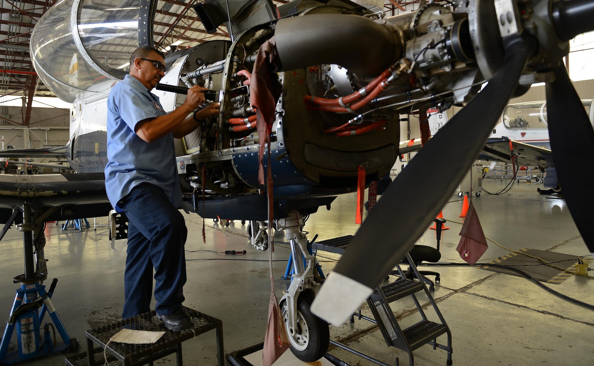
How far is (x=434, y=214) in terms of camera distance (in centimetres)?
105

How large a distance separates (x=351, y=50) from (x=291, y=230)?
5.39ft

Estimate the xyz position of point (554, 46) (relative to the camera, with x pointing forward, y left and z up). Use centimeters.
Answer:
(137, -94, 49)

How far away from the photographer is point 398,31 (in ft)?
5.46

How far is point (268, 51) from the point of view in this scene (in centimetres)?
172

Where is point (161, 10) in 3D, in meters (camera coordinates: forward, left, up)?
(18.14, 6.54, 8.29)

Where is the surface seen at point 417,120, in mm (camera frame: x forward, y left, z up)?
(25234, -8064, 4176)

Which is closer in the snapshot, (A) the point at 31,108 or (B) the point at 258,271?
(B) the point at 258,271

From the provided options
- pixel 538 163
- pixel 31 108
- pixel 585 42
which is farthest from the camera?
pixel 31 108

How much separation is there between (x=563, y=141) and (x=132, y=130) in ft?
7.52

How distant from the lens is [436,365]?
2688 millimetres

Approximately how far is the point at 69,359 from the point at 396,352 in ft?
7.38

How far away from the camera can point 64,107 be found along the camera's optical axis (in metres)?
31.6

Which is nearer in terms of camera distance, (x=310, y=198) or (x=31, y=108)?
(x=310, y=198)

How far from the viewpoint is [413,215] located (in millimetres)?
1067

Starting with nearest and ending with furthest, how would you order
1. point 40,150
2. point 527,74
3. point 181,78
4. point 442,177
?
point 442,177 < point 527,74 < point 181,78 < point 40,150

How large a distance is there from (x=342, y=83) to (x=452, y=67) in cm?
68

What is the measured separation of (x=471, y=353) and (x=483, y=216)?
6.70m

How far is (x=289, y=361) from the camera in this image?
9.02ft

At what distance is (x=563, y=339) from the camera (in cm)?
296

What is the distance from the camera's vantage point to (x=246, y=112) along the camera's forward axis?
2408 mm

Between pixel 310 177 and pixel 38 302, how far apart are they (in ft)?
8.20

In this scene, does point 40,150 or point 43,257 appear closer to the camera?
point 43,257
